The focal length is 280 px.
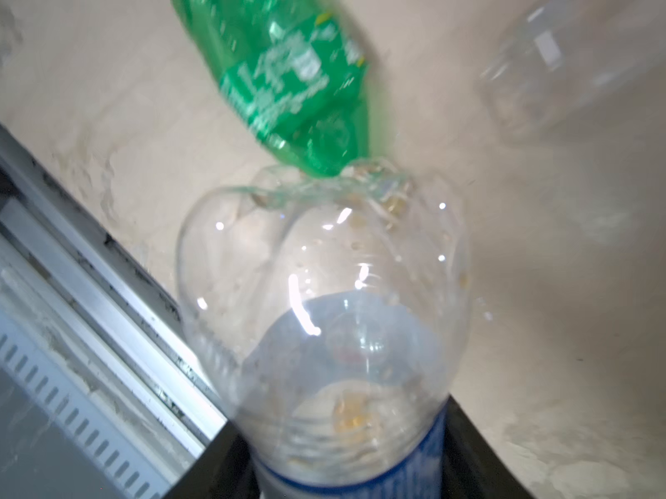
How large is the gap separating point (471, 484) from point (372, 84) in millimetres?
171

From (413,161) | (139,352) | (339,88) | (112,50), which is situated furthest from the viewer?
(139,352)

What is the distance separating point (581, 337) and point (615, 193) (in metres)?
0.078

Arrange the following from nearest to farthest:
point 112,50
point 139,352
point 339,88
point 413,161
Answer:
point 339,88, point 413,161, point 112,50, point 139,352

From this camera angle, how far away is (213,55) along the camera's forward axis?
13.1 centimetres

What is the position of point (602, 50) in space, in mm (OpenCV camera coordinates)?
(139, -96, 135)

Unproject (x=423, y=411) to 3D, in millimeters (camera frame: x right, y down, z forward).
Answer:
(26, 43, 80)

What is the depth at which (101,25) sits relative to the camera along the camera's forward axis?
188mm

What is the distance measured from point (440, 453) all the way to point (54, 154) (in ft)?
0.926

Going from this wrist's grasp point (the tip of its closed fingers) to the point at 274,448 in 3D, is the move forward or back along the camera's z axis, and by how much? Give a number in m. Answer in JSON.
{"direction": "back", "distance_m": 0.022}

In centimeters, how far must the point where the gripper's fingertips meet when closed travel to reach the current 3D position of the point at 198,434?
17.6

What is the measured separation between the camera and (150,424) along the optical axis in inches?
8.62

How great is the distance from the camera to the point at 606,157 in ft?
0.465

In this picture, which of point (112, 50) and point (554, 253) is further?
point (112, 50)

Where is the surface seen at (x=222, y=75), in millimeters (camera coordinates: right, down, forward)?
(-49, -74, 130)

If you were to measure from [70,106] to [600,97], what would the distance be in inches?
12.74

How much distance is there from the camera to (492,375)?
0.169 meters

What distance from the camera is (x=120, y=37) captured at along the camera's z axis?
0.187 metres

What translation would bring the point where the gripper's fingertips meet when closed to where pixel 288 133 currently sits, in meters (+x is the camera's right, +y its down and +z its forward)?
(-0.025, -0.102, 0.041)

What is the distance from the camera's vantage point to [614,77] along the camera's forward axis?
0.136 metres

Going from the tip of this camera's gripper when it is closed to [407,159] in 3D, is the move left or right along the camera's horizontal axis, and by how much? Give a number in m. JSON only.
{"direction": "right", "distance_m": 0.039}

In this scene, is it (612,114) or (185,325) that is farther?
(185,325)

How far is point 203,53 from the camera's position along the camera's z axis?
13.4cm

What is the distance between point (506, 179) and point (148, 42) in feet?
0.764

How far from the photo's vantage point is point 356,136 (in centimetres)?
15.0

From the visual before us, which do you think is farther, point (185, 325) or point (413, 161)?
point (185, 325)

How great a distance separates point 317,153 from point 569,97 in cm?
13.7
